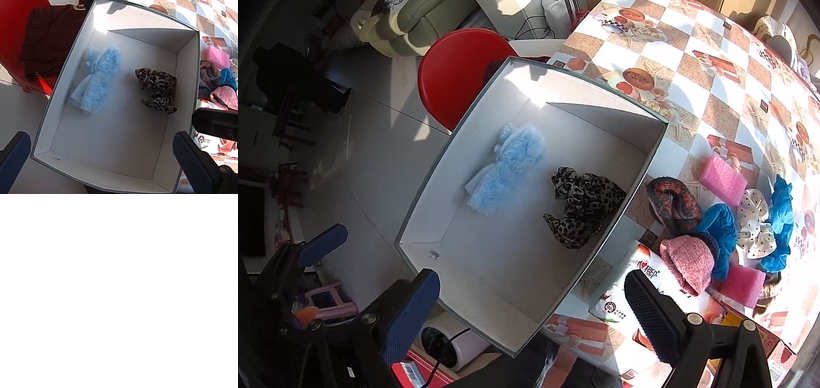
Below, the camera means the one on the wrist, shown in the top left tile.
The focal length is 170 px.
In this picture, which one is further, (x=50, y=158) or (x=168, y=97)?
(x=168, y=97)

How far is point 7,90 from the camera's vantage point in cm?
82.6

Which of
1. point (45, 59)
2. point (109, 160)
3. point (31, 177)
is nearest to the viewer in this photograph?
point (109, 160)

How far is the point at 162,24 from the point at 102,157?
27.3cm

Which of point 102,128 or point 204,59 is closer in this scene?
point 102,128

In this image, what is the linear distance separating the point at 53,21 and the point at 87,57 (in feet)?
1.355

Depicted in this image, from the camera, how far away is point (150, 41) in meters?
0.358

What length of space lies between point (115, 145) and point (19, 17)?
1.752 feet

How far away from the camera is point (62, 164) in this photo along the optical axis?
230 mm

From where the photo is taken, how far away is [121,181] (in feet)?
0.803

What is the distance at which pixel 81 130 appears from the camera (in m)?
0.299

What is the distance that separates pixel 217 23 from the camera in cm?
42.5

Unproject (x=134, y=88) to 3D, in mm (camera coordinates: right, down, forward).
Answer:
(30, -16, 334)

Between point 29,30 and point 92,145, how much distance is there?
0.512 meters

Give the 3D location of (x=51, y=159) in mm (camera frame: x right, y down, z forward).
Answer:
(-97, 93, 222)

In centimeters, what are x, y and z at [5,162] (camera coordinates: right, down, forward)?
(-5.8, 3.5, 6.9)

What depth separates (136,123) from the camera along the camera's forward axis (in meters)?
0.319

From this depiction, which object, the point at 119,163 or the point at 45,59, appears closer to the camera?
the point at 119,163

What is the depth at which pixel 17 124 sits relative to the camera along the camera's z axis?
0.800 metres

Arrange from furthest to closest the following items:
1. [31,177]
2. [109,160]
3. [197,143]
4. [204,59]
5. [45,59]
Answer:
[31,177] > [45,59] > [204,59] > [109,160] > [197,143]

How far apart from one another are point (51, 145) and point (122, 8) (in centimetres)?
28.3

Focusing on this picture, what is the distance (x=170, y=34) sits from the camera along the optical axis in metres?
0.319

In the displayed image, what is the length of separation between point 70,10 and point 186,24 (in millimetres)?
522
